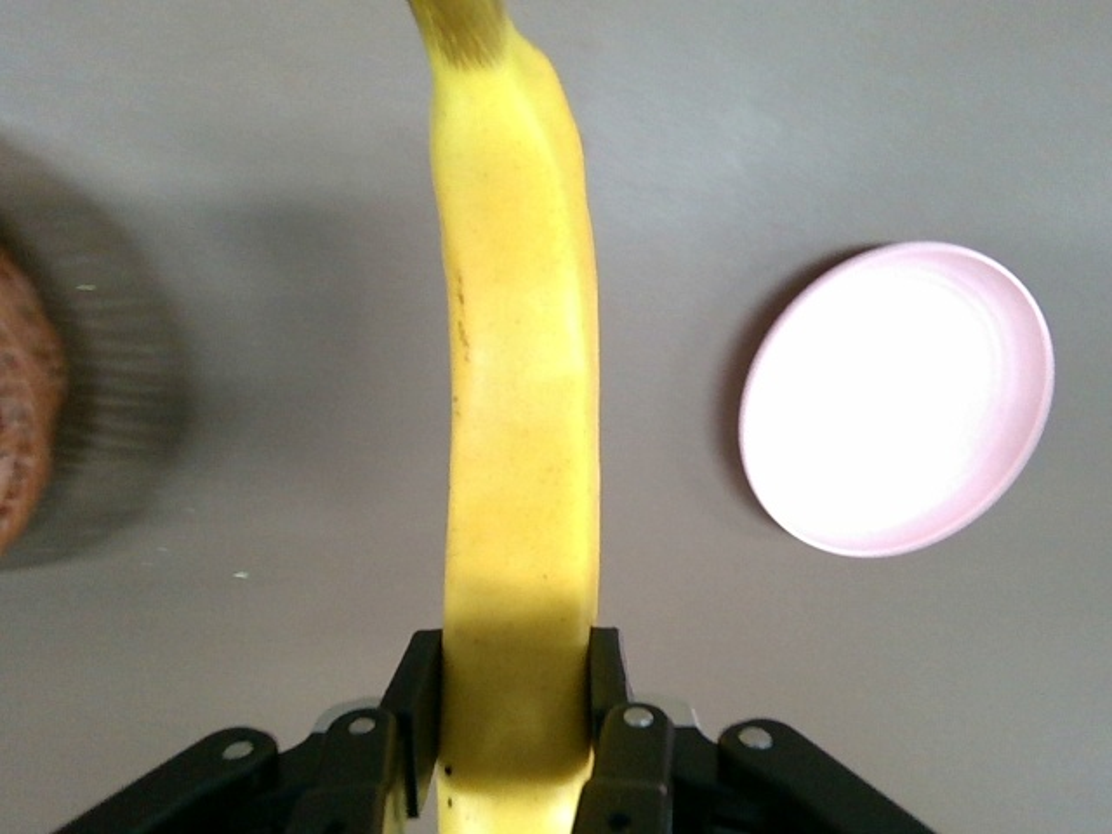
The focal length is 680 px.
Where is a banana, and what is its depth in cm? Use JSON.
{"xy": [508, 152], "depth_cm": 12.1}
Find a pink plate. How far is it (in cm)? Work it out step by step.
Location: (900, 381)
Opposite edges: (775, 520), (1015, 280)
Apparent size = sqrt((1015 - 775)^2 + (520 - 280)^2) = 339 px
Actual size ≈ 19.6 cm
Depth = focal length * actual size / apparent size = 680 * 19.6 / 339 = 39.3 cm
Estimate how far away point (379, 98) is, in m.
0.338
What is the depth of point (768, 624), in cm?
46.8
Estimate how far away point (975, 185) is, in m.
0.386
